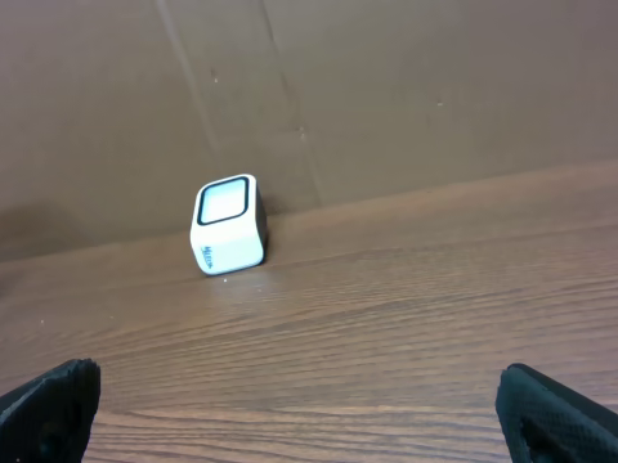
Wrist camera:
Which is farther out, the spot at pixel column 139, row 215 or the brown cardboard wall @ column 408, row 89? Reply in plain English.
In this photo, of the spot at pixel column 139, row 215 and the brown cardboard wall @ column 408, row 89, the more distant one is the spot at pixel column 139, row 215.
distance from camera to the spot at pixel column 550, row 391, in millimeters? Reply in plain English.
The camera sees the spot at pixel column 550, row 391 at a depth of 78 mm.
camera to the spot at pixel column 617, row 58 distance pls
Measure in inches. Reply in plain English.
In this image, the depth of the spot at pixel column 617, row 58 is roughly 19.2 in.
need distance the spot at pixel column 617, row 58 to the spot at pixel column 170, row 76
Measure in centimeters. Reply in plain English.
The spot at pixel column 617, row 58 and the spot at pixel column 170, row 76 are 57.2 cm apart.
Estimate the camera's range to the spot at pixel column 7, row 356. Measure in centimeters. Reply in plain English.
The spot at pixel column 7, row 356 appears at a camera distance of 50.6 cm.
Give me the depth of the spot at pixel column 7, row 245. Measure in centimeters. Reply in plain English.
The depth of the spot at pixel column 7, row 245 is 84.7 cm.
